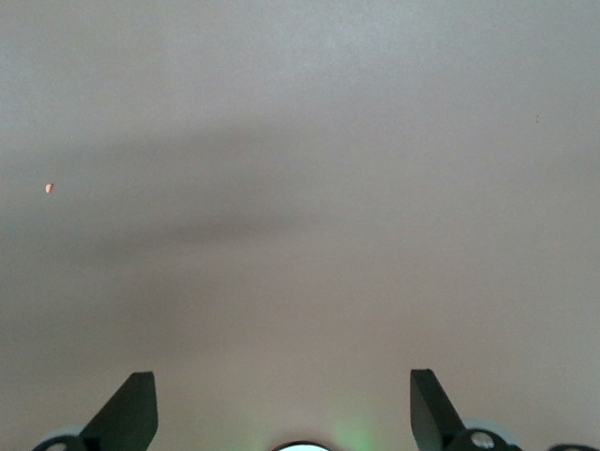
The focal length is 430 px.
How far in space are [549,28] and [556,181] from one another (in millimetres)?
204

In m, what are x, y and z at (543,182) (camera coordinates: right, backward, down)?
(0.342, -0.593, -0.060)

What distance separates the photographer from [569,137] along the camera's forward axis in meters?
0.573

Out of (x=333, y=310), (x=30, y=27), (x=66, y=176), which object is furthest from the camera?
(x=333, y=310)

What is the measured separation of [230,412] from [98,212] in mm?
371

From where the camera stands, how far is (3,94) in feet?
1.731

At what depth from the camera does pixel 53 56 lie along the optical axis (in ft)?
1.692

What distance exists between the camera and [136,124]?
1.791ft

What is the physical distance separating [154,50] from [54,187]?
0.222m

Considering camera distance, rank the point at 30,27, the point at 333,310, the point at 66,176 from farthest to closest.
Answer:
the point at 333,310 > the point at 66,176 > the point at 30,27

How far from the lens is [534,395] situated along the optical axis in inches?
28.14

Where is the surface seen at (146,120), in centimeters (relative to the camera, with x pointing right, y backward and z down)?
(-19.2, -54.4, -13.2)

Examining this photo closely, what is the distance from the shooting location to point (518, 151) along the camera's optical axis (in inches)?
22.72

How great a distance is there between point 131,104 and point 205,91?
0.305 feet

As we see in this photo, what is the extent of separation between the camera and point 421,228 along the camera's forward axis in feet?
1.995

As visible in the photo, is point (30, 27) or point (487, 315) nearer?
point (30, 27)

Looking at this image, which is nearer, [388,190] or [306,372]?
[388,190]

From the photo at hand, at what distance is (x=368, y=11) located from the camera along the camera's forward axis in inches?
20.21

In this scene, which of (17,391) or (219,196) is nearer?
(219,196)

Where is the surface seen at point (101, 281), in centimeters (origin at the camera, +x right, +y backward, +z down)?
(-27.8, -61.2, 7.8)

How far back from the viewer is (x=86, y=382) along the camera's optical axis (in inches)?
26.14

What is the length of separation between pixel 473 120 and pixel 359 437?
0.535 m

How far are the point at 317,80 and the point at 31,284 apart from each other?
0.481 metres
